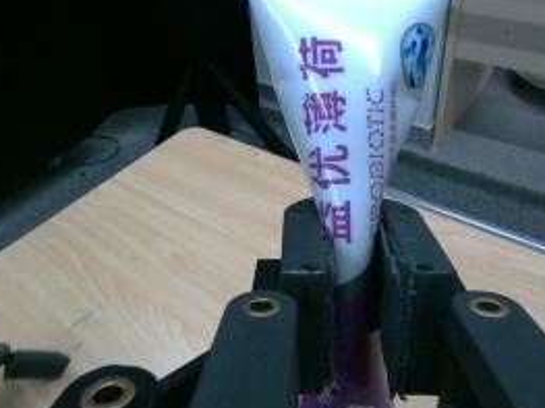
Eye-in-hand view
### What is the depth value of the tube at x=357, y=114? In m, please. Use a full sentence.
From where the picture was taken, the tube at x=357, y=114 is about 0.079 metres away.

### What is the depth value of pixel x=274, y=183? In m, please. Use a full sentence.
From where the picture was taken, pixel x=274, y=183 is about 0.516 metres away.

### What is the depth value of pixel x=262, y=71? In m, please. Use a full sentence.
From where the picture was taken, pixel x=262, y=71 is about 1.758 metres away.

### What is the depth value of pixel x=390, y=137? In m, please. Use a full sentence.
From where the picture was taken, pixel x=390, y=137 is about 0.081 metres away.

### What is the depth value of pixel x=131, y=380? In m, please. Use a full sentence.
From where the picture was taken, pixel x=131, y=380 is about 0.061 metres away.

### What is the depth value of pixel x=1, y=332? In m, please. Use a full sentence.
From where the picture was taken, pixel x=1, y=332 is about 0.407 metres away.

